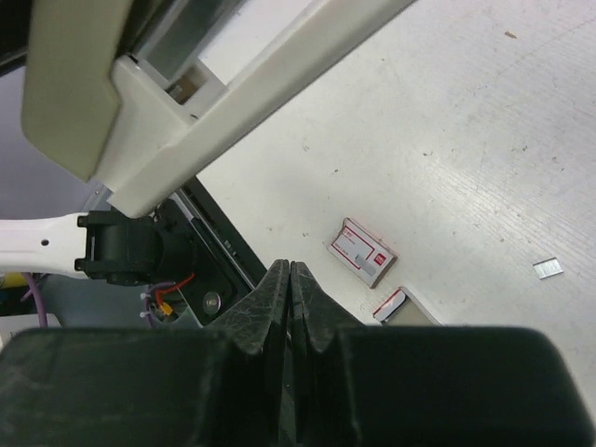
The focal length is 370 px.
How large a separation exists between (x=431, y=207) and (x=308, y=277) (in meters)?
0.264

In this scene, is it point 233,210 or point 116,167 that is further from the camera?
point 233,210

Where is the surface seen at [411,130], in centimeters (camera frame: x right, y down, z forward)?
(11.8, -9.4, 37.5)

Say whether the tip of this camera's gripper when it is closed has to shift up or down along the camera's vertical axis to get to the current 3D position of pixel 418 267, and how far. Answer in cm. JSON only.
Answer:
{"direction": "down", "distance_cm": 2.4}

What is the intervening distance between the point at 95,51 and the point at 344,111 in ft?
1.228

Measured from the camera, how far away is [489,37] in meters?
0.348

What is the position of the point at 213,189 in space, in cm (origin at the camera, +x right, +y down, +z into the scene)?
(-11.6, -4.6, 51.6)

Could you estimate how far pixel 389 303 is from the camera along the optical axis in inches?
13.65

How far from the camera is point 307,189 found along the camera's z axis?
43.1 cm

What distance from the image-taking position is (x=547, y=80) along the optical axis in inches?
12.44

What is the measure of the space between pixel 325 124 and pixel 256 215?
0.140 m

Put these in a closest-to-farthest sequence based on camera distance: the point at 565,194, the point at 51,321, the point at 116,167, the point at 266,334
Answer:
1. the point at 266,334
2. the point at 116,167
3. the point at 565,194
4. the point at 51,321

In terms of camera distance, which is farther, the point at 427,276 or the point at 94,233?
the point at 94,233

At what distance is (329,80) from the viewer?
1.446 feet

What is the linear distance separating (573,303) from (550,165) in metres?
0.113

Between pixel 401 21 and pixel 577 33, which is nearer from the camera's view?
pixel 577 33

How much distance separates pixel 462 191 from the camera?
338 millimetres

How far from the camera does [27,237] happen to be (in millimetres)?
364

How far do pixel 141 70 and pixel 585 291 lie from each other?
13.18 inches

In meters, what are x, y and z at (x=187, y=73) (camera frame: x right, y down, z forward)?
(-0.025, -0.034, 0.084)

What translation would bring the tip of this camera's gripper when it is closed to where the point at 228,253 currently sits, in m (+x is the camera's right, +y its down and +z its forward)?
(-0.086, 0.023, 0.333)

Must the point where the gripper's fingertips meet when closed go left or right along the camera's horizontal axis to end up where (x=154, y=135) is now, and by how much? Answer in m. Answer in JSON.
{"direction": "left", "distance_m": 0.030}

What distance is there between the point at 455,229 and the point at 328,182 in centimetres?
14.7

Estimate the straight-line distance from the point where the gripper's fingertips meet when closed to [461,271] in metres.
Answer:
0.234

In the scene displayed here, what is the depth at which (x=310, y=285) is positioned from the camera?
112mm

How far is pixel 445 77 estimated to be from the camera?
365 millimetres

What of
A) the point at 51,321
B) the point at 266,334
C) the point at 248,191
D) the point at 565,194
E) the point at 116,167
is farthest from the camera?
the point at 51,321
